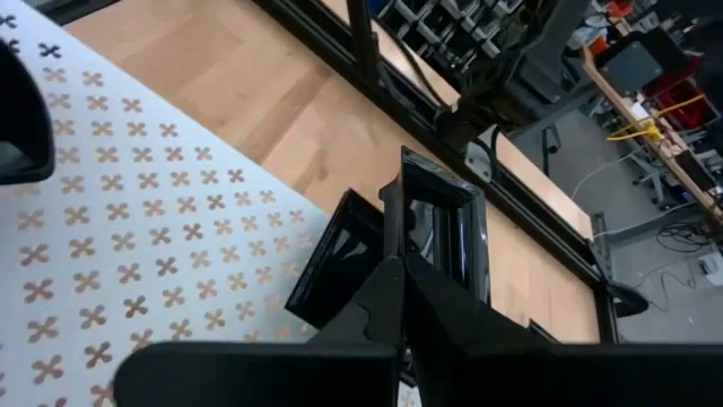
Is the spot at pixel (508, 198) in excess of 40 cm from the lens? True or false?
true

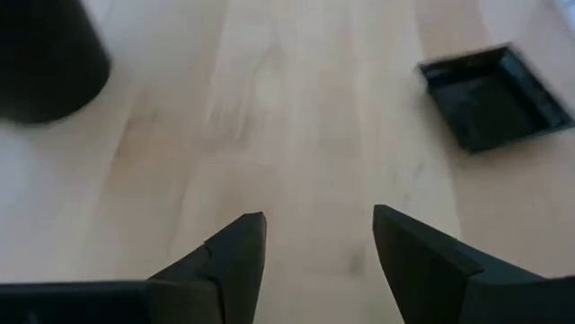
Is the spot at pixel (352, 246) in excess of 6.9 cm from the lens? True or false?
true

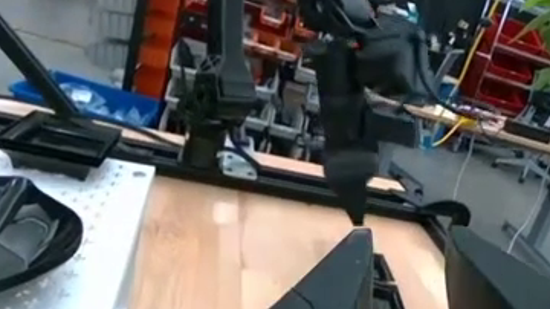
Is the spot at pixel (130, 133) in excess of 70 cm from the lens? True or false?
true

